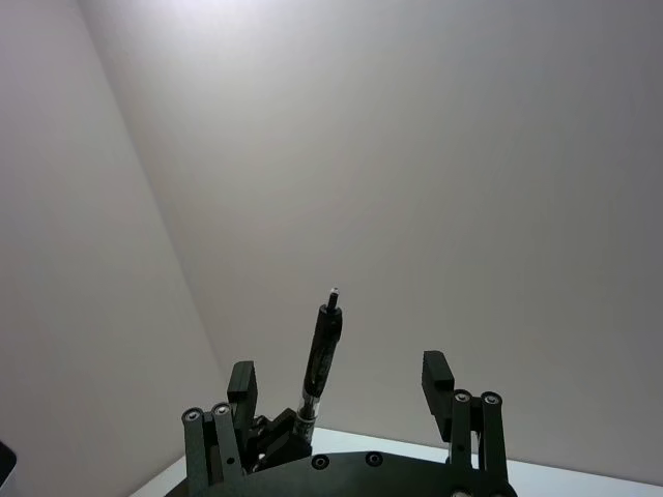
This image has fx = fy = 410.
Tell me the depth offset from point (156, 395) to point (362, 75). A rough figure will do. -14 inches
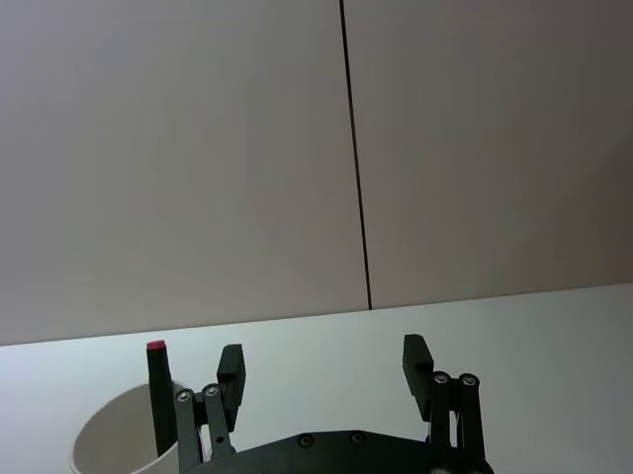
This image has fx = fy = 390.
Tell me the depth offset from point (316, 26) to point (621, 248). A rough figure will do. 4 inches
